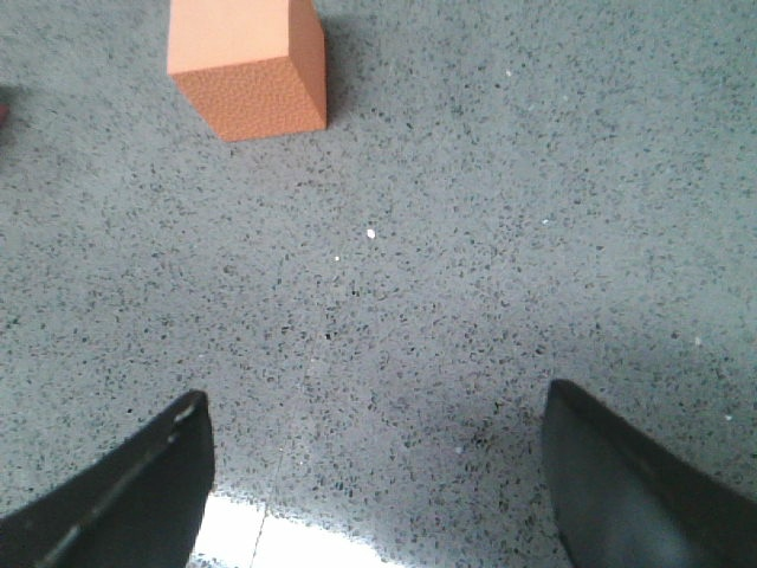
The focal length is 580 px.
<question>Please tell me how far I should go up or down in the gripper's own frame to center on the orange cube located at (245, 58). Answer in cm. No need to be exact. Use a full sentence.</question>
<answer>The up/down move of the end effector in its own frame that lines it up with the orange cube located at (245, 58) is 7 cm up.</answer>
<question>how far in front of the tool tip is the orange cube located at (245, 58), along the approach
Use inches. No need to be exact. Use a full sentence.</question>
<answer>Measured along the approach axis, the fingertips are short of the orange cube located at (245, 58) by 7 in.</answer>
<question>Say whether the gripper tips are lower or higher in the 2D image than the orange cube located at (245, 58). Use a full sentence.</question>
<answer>The gripper tips are lower in the 2D image.</answer>
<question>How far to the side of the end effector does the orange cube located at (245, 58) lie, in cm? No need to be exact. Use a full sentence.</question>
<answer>The side offset from the fingertips to the orange cube located at (245, 58) works out to 6 cm left.</answer>
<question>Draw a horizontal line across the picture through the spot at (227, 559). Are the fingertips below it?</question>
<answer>No.</answer>
